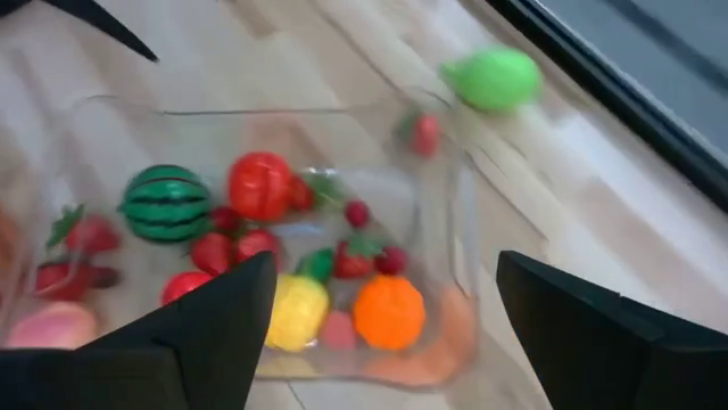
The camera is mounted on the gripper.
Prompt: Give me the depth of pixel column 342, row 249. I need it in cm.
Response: It's about 28.3 centimetres away.

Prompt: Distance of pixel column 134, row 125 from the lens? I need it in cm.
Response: Depth: 34.9 centimetres.

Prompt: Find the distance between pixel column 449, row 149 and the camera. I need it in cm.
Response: That's 32.9 centimetres.

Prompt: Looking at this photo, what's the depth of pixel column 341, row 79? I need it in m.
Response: Roughly 0.355 metres from the viewpoint.

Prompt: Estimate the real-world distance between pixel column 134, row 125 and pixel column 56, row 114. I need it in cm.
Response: About 8.2 centimetres apart.

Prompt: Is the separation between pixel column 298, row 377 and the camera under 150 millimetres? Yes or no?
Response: no

